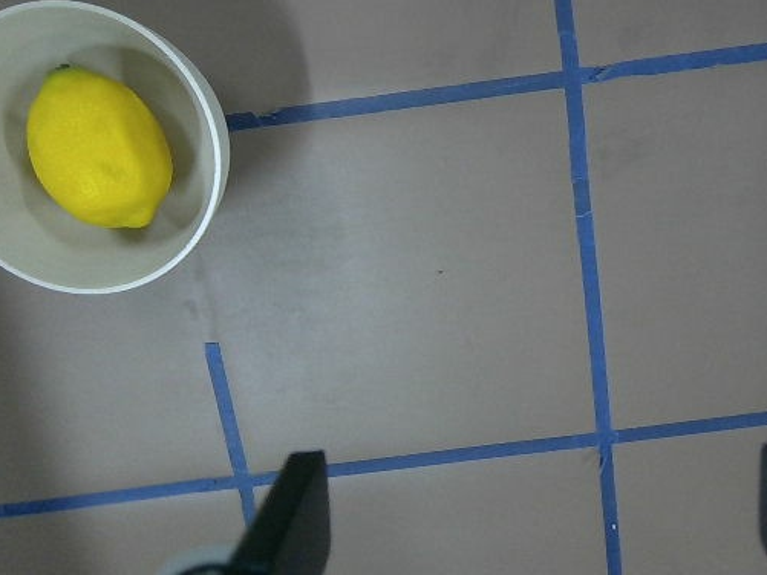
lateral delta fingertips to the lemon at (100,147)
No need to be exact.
Left by 21 cm
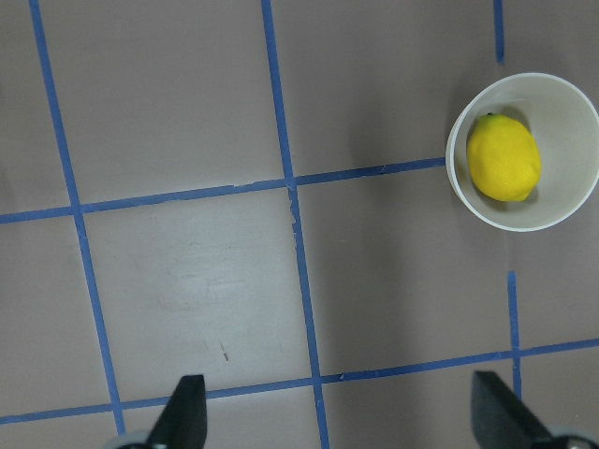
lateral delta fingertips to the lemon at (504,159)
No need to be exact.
Right by 18 cm
